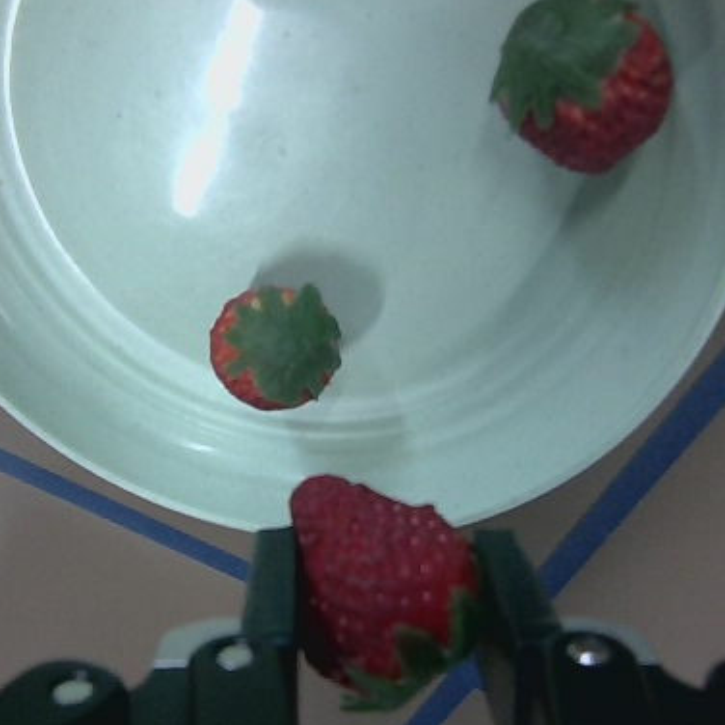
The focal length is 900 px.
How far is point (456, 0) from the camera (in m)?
0.181
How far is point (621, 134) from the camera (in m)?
0.163
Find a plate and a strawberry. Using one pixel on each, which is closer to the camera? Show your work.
Plate: pixel (118, 114), depth ≈ 20.9 cm
Strawberry: pixel (585, 74), depth ≈ 15.9 cm
Depths: 15.9 < 20.9
Closer to the camera: strawberry
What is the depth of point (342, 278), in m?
0.220
